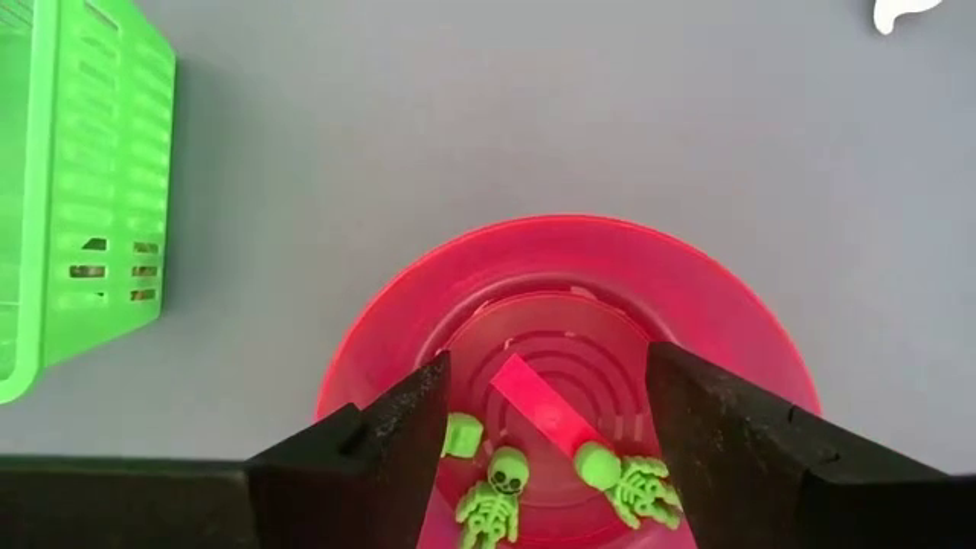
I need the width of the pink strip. 12 mm
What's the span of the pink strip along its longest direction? 34 mm
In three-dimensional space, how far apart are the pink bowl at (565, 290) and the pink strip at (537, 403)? 36 mm
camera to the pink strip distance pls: 153 mm
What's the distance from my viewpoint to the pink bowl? 151 mm
